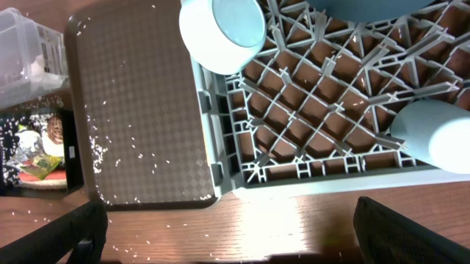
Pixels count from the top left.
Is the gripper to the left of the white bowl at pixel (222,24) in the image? No
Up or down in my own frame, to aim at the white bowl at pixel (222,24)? Up
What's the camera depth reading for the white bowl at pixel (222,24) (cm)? ~27.9 cm
